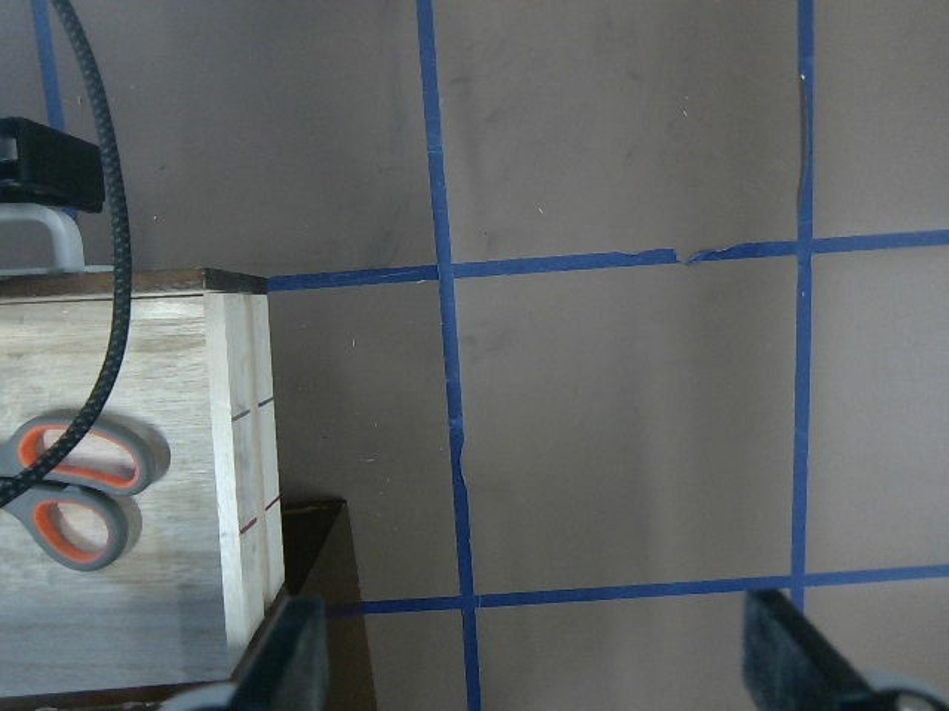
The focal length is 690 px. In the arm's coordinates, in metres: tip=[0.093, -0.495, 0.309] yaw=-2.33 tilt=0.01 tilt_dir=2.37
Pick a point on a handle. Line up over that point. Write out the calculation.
Handle: pixel (37, 507)
Spot straight below the gripper: (498, 390)
Offset right in the picture ≈ -0.238 m
Offset up in the picture ≈ -0.034 m
Picture right, in the arm's axes = (cos(yaw), sin(yaw)) = (cos(-2.33), sin(-2.33)) = (-0.688, -0.725)
Picture up, in the arm's axes = (-sin(yaw), cos(yaw)) = (0.725, -0.688)
Move = offset right · picture right + offset up · picture up = -0.238 · (-0.688, -0.725) + (-0.034) · (0.725, -0.688) = (0.139, 0.196) m
Target = tip + move = (0.093, -0.495) + (0.139, 0.196) = (0.232, -0.299) m
Distance to move = √(0.139² + 0.196²) = 0.240 m
Lined up before moving (within 0.02 m)? 0.240 ≥ 0.02, so no
